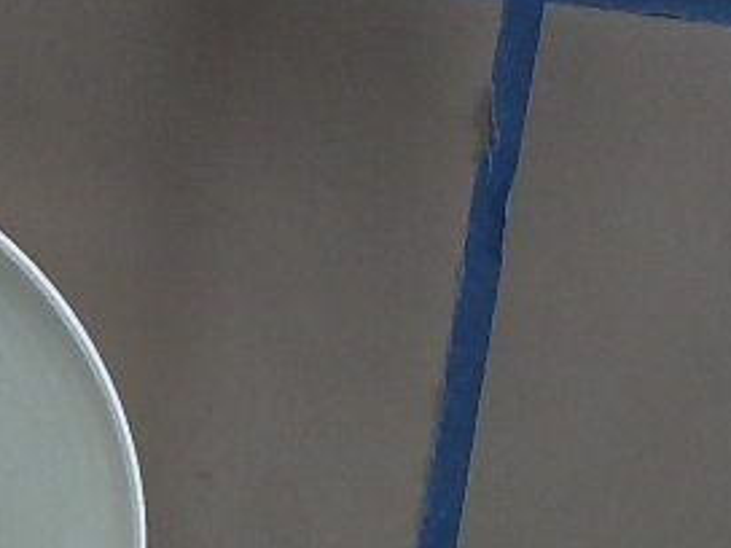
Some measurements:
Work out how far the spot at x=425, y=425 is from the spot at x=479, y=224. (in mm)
55

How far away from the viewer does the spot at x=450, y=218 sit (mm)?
323

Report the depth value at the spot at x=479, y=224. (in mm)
324

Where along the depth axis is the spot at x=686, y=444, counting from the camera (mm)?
334

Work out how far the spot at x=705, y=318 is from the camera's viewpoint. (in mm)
330

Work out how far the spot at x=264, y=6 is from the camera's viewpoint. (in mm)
313

